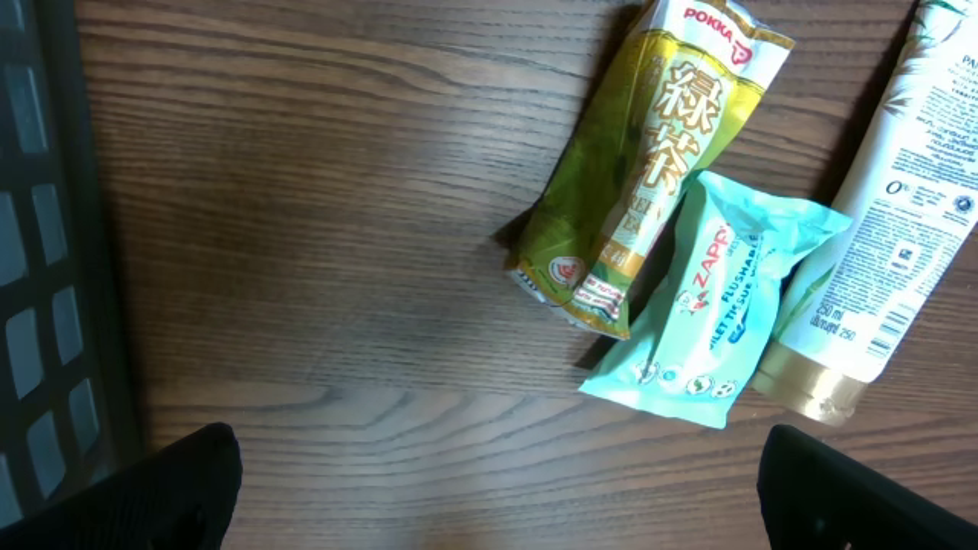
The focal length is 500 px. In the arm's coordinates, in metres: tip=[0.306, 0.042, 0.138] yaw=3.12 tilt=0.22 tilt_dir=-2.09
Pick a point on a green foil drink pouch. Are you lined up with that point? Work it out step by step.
Green foil drink pouch: at (697, 61)
Spot straight below the gripper: (457, 266)
Error right in the image ≈ 0.083 m
Error up in the image ≈ 0.085 m
Image right, in the arm's axes = (cos(yaw), sin(yaw)) = (cos(3.12), sin(3.12)) = (-1.000, 0.022)
Image up, in the arm's axes = (-sin(yaw), cos(yaw)) = (-0.022, -1.000)
Move = error right × image right + error up × image up = 0.083 × (-1.000, 0.022) + 0.085 × (-0.022, -1.000) = (-0.085, -0.083) m
Goal = tip + move = (0.306, 0.042) + (-0.085, -0.083) = (0.221, -0.041) m
Length of the move = √((-0.085)² + (-0.083)²) = 0.119 m
Lined up (within 0.02 m)? 0.119 ≥ 0.02, so no
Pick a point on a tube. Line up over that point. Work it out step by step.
Tube: at (867, 277)
Spot straight below the gripper: (457, 266)
Error right in the image ≈ 0.179 m
Error up in the image ≈ 0.002 m
Image right, in the arm's axes = (cos(yaw), sin(yaw)) = (cos(3.12), sin(3.12)) = (-1.000, 0.022)
Image up, in the arm's axes = (-sin(yaw), cos(yaw)) = (-0.022, -1.000)
Move = error right × image right + error up × image up = 0.179 × (-1.000, 0.022) + 0.002 × (-0.022, -1.000) = (-0.179, 0.002) m
Goal = tip + move = (0.306, 0.042) + (-0.179, 0.002) = (0.127, 0.044) m
Length of the move = √((-0.179)² + 0.002²) = 0.179 m
Lined up already (within 0.02 m)? 0.179 ≥ 0.02, so no
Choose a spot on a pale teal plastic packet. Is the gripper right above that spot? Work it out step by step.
Pale teal plastic packet: at (674, 373)
Spot straight below the gripper: (457, 266)
Error right in the image ≈ 0.100 m
Error up in the image ≈ -0.047 m
Image right, in the arm's axes = (cos(yaw), sin(yaw)) = (cos(3.12), sin(3.12)) = (-1.000, 0.022)
Image up, in the arm's axes = (-sin(yaw), cos(yaw)) = (-0.022, -1.000)
Move = error right × image right + error up × image up = 0.100 × (-1.000, 0.022) + (-0.047) × (-0.022, -1.000) = (-0.099, 0.049) m
Goal = tip + move = (0.306, 0.042) + (-0.099, 0.049) = (0.207, 0.091) m
Length of the move = √((-0.099)² + 0.049²) = 0.110 m
Lined up (within 0.02 m)? 0.110 ≥ 0.02, so no
